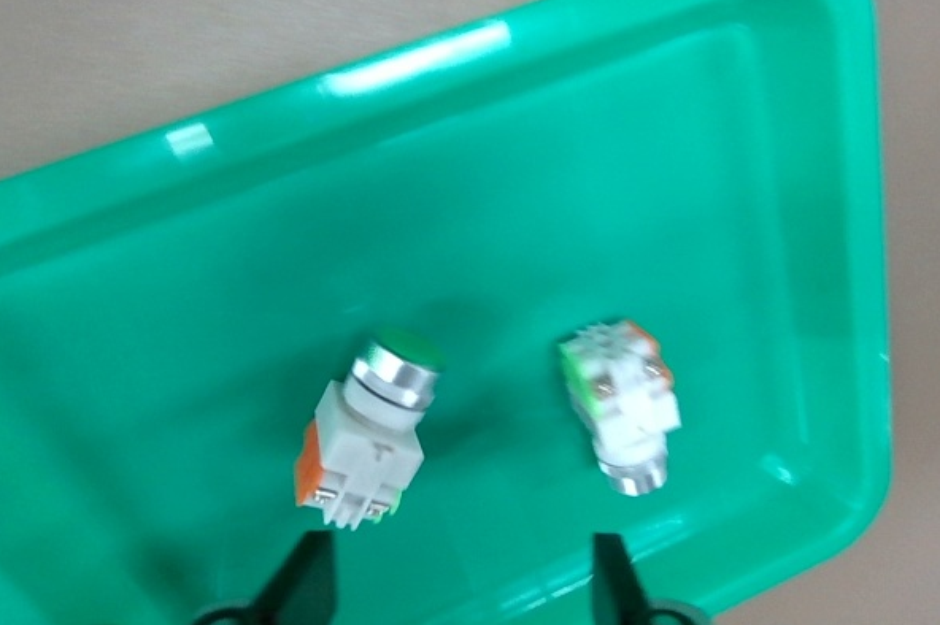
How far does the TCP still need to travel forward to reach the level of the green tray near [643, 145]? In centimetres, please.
About 6.9cm.
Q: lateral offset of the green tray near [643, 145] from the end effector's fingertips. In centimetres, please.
6.1cm to the right.
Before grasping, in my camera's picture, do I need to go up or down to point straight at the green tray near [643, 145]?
Up.
